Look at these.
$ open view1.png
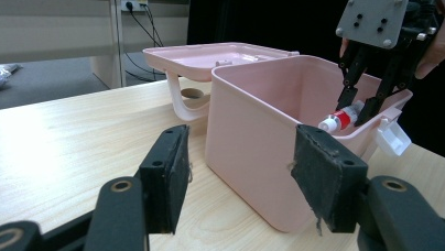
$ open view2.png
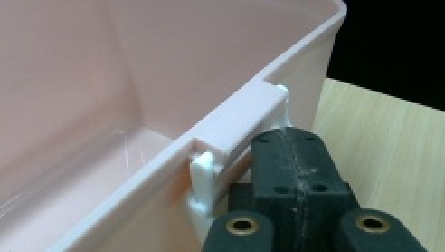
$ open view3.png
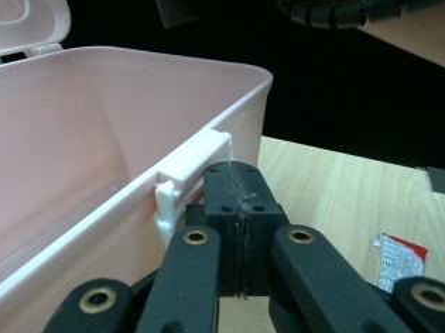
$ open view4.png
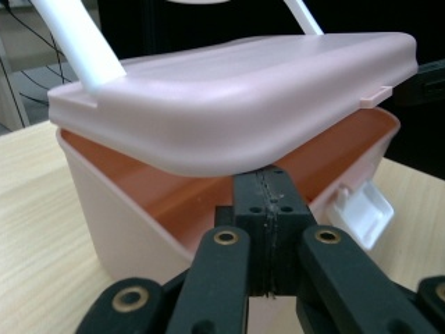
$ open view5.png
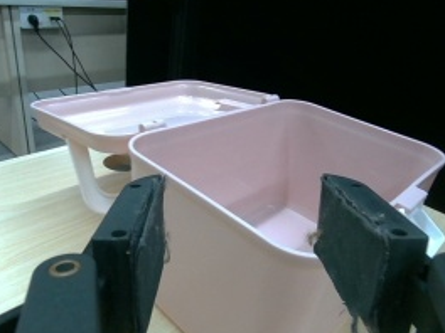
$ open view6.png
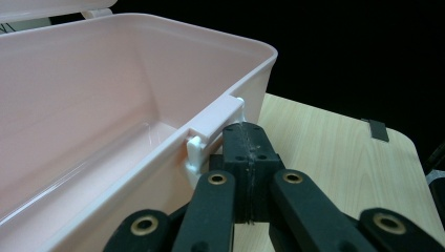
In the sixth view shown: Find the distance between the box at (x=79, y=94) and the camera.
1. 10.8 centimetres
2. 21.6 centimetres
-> 2
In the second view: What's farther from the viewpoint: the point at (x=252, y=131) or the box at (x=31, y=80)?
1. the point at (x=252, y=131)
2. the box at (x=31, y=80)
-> 2
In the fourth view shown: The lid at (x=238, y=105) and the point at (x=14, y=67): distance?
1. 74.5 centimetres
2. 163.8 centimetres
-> 2
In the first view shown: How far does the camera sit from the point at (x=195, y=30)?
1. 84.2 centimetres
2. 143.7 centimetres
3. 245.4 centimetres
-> 2
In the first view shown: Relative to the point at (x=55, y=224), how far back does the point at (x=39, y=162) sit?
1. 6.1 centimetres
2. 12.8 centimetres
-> 1
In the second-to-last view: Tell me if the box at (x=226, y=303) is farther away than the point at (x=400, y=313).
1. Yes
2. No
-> 1
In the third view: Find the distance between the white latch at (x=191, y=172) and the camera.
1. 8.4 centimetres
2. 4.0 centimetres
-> 1
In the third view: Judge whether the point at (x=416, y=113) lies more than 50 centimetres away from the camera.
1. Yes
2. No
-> 1
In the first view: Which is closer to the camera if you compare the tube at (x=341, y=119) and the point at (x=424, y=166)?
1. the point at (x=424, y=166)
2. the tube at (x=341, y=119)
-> 2
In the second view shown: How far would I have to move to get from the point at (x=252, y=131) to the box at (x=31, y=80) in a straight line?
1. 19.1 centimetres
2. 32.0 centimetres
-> 1
